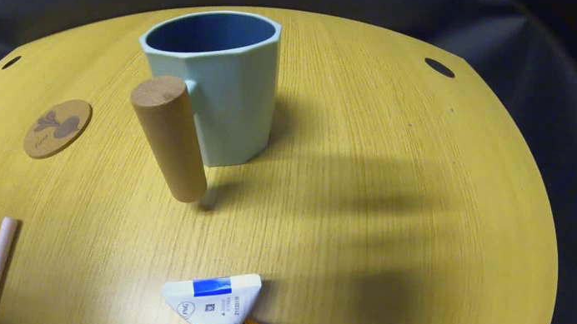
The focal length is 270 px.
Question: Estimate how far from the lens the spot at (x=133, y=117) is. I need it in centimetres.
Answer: The depth of the spot at (x=133, y=117) is 21.2 centimetres.

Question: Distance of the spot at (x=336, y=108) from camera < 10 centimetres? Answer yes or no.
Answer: No

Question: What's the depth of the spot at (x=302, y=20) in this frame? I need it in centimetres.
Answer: In this image, the depth of the spot at (x=302, y=20) is roughly 39.6 centimetres.

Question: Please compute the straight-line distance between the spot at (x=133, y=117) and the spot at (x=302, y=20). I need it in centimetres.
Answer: The 3D distance between the spot at (x=133, y=117) and the spot at (x=302, y=20) comes to 33.8 centimetres.

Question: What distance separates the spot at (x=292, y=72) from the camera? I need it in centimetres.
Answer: The spot at (x=292, y=72) has a depth from the camera of 27.4 centimetres.

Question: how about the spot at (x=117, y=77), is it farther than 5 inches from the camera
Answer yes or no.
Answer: Yes

